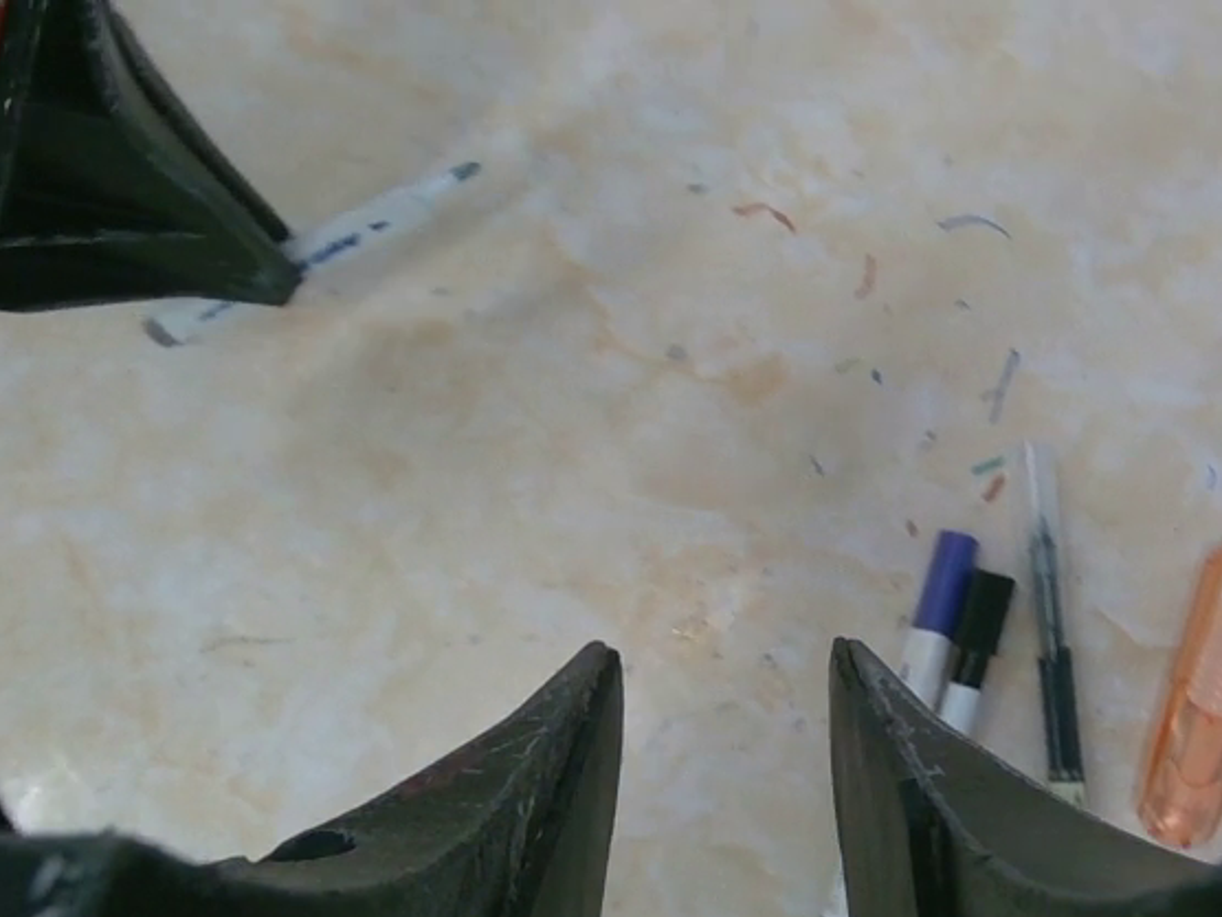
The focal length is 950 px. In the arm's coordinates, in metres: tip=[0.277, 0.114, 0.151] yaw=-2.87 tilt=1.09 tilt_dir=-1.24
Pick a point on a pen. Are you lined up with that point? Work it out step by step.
Pen: at (954, 550)
Where the gripper would land if lowered vertically: (785, 703)
Offset right in the picture ~ 0.050 m
Offset up in the picture ~ 0.043 m
Picture right, in the arm's axes = (cos(yaw), sin(yaw)) = (cos(-2.87), sin(-2.87)) = (-0.963, -0.268)
Picture up, in the arm's axes = (-sin(yaw), cos(yaw)) = (0.268, -0.963)
Move = offset right * picture right + offset up * picture up = 0.050 * (-0.963, -0.268) + 0.043 * (0.268, -0.963) = (-0.037, -0.055) m
Target = tip + move = (0.277, 0.114) + (-0.037, -0.055) = (0.240, 0.059) m
Length of the move = sqrt((-0.037)**2 + (-0.055)**2) = 0.066 m
Lined up (within 0.02 m)? 0.066 >= 0.02, so no
